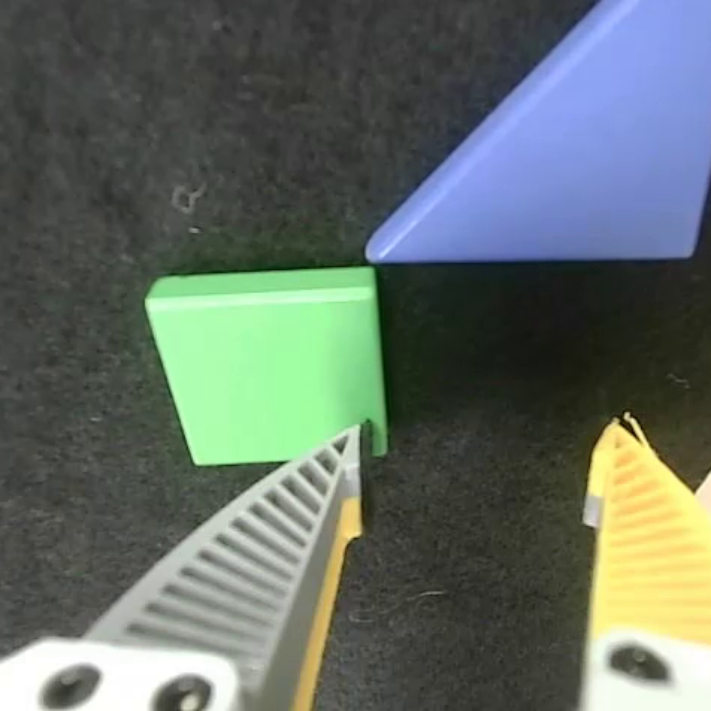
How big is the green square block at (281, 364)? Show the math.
Actual span ≈ 3.5 cm
Edge pixels: (166, 373), (379, 357)
Apparent span = √((379 - 166)² + (373 - 357)²) = 214 px
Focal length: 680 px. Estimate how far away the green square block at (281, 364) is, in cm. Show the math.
Depth = focal length × actual span / apparent span = 680 × 3.5 / 214 = 11.1 cm
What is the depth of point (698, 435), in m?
0.127
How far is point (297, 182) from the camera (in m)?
0.101
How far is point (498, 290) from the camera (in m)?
0.111
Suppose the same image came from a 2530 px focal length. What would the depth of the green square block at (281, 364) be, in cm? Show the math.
Depth = focal length × actual span / apparent span = 2530 × 3.5 / 214 = 41.4 cm
